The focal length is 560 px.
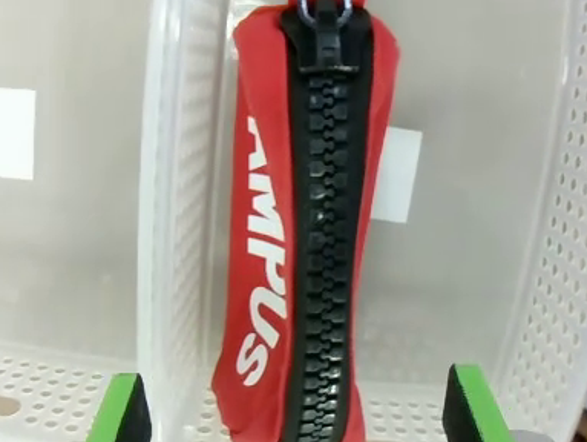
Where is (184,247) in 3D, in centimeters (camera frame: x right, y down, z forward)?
(-5.0, 1.2, 25.5)

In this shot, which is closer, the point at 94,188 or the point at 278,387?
the point at 278,387

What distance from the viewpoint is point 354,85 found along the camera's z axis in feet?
0.622

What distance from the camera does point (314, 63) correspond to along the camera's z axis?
0.187 metres

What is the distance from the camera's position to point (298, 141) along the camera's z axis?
0.191 metres

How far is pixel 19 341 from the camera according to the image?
0.315m

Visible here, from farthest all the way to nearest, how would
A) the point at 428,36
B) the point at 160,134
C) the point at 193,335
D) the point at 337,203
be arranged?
the point at 193,335 > the point at 428,36 > the point at 160,134 > the point at 337,203

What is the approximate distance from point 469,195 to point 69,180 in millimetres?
219

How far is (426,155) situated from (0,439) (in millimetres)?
273

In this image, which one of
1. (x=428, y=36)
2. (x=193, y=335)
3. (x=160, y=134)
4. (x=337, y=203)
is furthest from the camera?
(x=193, y=335)

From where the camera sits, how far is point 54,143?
284 mm

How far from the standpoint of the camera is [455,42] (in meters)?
0.274

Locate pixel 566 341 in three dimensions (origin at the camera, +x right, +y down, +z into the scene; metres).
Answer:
(0.140, 0.061, 0.258)

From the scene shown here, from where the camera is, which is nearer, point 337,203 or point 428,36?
point 337,203

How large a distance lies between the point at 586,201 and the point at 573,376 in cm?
8.7

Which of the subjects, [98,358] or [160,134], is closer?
[160,134]

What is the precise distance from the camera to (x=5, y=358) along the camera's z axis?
30.7 cm

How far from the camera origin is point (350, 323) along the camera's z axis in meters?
0.201

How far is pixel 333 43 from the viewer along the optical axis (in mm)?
188

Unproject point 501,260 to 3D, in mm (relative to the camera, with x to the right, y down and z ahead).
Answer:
(119, 22, 303)

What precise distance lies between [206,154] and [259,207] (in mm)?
40

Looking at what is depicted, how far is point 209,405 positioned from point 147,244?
119mm

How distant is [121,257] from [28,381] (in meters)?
0.095
